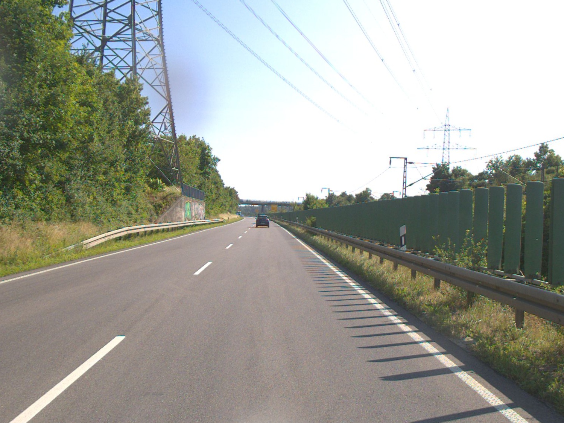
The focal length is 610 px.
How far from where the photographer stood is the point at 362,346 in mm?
7244

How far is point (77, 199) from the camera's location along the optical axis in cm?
3106

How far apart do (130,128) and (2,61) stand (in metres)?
25.3

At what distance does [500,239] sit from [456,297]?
6.25ft

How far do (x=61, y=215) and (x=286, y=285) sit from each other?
1888 centimetres

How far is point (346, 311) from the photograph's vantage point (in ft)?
32.4

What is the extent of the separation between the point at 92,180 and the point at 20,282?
77.2 ft

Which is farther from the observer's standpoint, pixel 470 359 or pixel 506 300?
pixel 506 300

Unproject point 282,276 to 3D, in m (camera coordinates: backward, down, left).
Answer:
(-15.36, 1.56, -0.02)

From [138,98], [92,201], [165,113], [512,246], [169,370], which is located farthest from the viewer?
[165,113]

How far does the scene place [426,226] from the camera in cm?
1311

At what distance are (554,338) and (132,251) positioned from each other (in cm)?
1872

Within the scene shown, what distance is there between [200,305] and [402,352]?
4218 mm

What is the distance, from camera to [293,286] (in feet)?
43.6

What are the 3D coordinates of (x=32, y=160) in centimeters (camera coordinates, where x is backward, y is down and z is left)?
(-2538, -205, 1042)

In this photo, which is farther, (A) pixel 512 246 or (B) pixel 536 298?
(A) pixel 512 246

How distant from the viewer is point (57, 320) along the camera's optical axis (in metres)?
8.60

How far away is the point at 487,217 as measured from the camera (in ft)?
32.0

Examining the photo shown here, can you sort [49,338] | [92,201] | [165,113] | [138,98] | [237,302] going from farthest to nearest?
[165,113]
[138,98]
[92,201]
[237,302]
[49,338]

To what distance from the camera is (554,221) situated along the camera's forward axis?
7223mm

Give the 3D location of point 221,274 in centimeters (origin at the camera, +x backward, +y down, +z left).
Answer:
(-1549, 154, 156)

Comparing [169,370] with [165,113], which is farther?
[165,113]

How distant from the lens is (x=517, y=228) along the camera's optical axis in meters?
8.44
